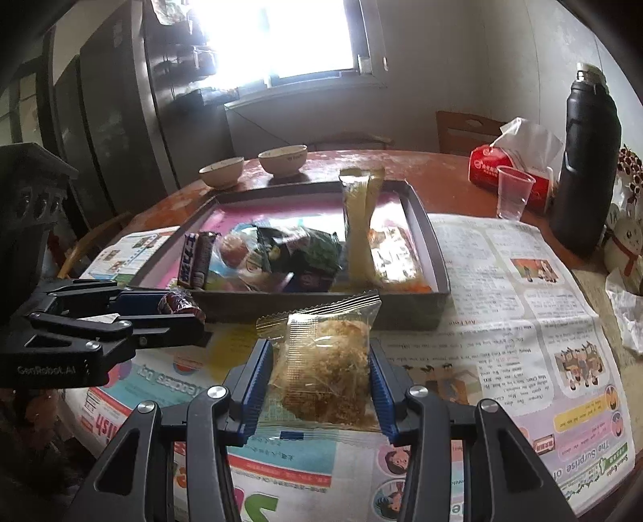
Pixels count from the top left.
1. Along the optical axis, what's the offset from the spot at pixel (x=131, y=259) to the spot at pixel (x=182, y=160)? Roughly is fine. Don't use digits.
Fifty-five centimetres
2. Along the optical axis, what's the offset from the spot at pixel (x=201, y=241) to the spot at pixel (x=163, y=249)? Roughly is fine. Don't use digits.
Five centimetres
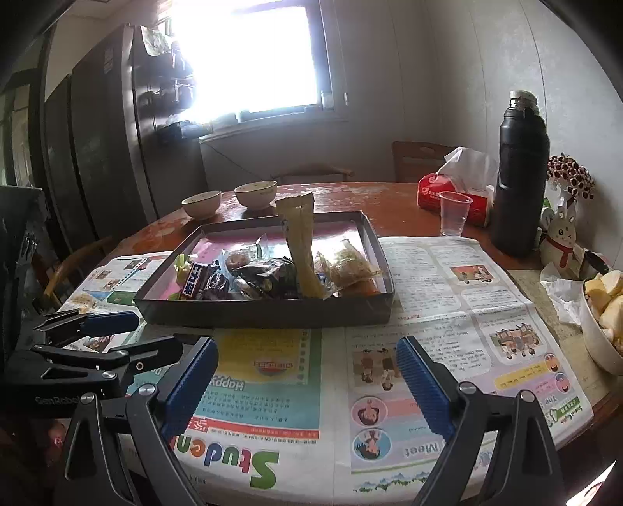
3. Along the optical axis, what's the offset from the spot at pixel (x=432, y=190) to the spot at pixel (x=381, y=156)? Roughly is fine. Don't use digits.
Eighty centimetres
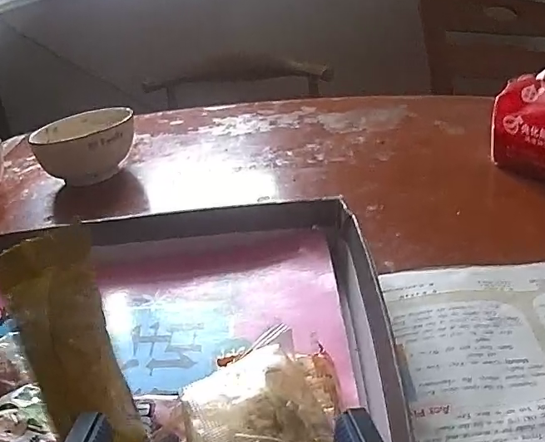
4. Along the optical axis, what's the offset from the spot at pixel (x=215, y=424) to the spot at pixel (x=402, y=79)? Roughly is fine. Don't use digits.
One hundred sixteen centimetres
